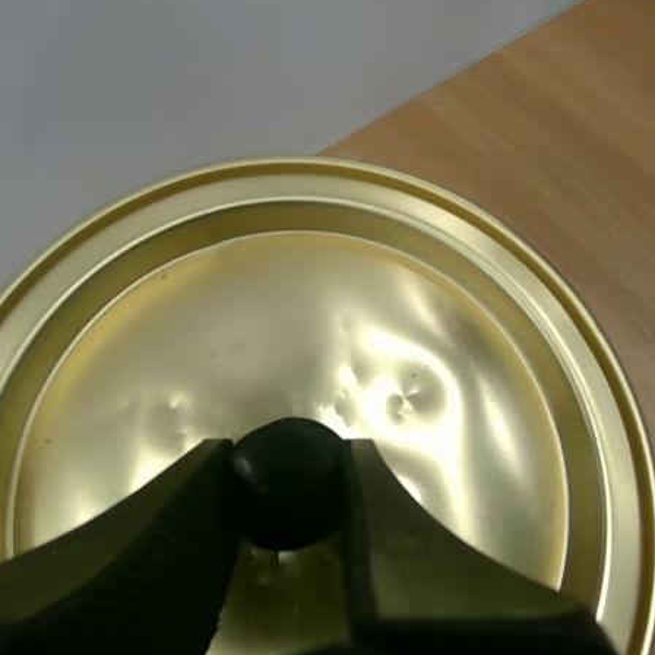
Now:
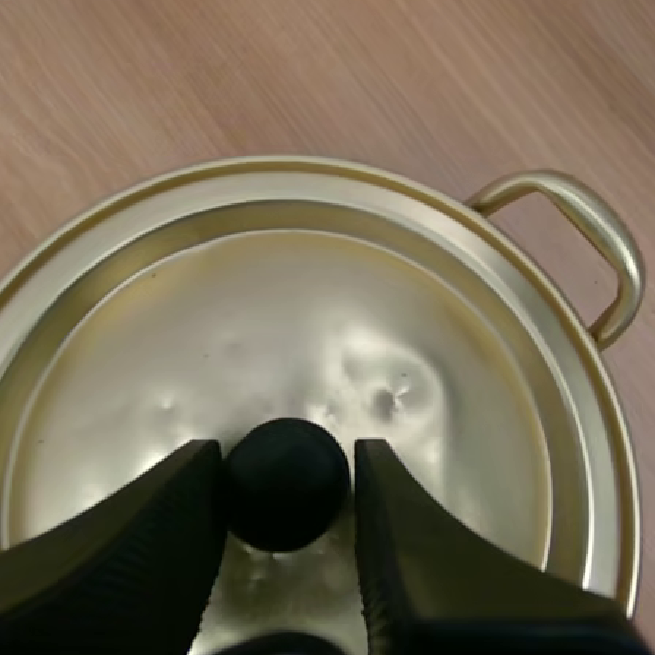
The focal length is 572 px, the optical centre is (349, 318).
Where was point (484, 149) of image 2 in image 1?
hidden
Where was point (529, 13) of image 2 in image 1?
[502, 212]
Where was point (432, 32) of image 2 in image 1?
hidden
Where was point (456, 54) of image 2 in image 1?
hidden
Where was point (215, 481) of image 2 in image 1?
on the gripper
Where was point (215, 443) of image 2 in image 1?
on the gripper
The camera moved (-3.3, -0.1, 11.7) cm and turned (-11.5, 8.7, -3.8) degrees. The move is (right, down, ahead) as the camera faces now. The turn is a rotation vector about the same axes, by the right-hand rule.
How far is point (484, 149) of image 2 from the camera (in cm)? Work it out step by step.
Match in image 1: hidden, so can't triangulate
Depth by eye ≈ 25.0 cm
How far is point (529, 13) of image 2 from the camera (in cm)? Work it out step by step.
Match in image 1: (502, 212)
Lens distortion: small
Corrected for the turn = (502, 212) rotated by (11.5, -8.7, 3.8) degrees = (428, 100)
Parallax in x = 428 − 529 = -101 px
Pixels from centre = 428 − 349 = 79 px
Depth = (focal length × move right − pixels from centre × move ahead) ÷ parallax = (572 × (-3.3) − 79 × 11.7) ÷ (-101) = (-1887.6 − 924.3) ÷ (-101) = -2811.9 ÷ (-101) = 27.8 cm
